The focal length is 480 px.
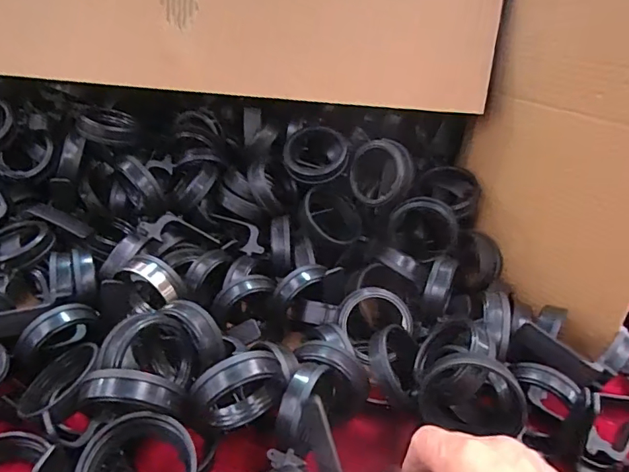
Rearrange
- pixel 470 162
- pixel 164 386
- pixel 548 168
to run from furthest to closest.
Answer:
pixel 470 162
pixel 548 168
pixel 164 386

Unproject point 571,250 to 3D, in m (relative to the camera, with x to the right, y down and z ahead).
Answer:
(0.249, 0.014, 0.491)

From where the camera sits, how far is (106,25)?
1.737 ft

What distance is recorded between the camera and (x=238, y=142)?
0.591 metres

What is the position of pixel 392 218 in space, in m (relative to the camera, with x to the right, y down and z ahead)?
(0.083, -0.019, 0.525)

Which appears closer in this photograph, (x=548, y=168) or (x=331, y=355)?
(x=331, y=355)

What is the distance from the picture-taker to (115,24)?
528mm

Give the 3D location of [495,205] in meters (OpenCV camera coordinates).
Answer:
(0.199, -0.034, 0.550)

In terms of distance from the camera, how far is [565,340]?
493 millimetres

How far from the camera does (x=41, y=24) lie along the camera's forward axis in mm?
521

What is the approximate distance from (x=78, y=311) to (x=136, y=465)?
15.4 centimetres

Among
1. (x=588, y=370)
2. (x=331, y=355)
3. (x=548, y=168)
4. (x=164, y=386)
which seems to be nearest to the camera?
(x=164, y=386)

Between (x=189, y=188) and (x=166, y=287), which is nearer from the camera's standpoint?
(x=166, y=287)

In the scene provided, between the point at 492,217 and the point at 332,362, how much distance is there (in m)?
0.269

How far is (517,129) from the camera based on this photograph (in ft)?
1.697

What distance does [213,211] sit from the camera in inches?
22.12

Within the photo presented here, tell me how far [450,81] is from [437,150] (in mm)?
129

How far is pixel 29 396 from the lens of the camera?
0.382 m

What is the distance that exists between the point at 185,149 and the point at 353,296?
10.84 inches

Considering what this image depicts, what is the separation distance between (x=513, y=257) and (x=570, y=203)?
83 millimetres

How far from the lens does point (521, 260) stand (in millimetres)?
534

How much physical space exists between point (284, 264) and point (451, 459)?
10.84 inches

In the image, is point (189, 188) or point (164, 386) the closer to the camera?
point (164, 386)
